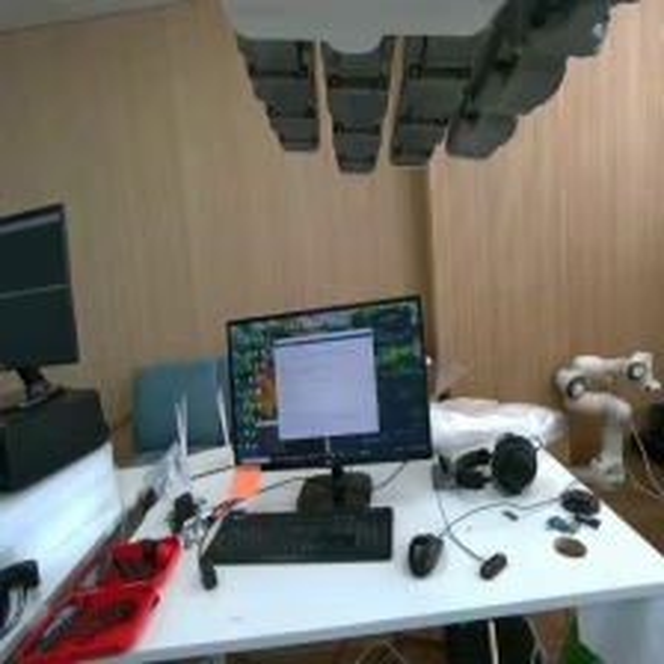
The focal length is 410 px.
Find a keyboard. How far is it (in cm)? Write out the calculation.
Location: (339, 535)
Endpoints: (214, 541), (389, 533)
Size in pixels = √((389 − 214)² + (541 − 533)²) = 175 px
Real size ≈ 43.2 cm
Depth = focal length × real size / size in pixels = 410 × 43.2 / 175 = 101.2 cm
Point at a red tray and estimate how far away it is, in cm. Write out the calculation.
Location: (120, 638)
Endpoints: (30, 635), (150, 615)
Size in pixels = √((150 − 30)² + (635 − 615)²) = 122 px
Real size ≈ 23.8 cm
Depth = focal length × real size / size in pixels = 410 × 23.8 / 122 = 80.0 cm
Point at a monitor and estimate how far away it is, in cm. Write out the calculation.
Location: (336, 389)
Endpoints: (231, 404), (426, 391)
Size in pixels = √((426 − 231)² + (404 − 391)²) = 195 px
Real size ≈ 54.7 cm
Depth = focal length × real size / size in pixels = 410 × 54.7 / 195 = 115.0 cm
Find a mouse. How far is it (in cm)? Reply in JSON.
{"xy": [425, 552], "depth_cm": 83.5}
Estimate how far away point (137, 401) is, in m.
2.735
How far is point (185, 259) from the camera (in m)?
2.800
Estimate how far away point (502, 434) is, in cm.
114.0
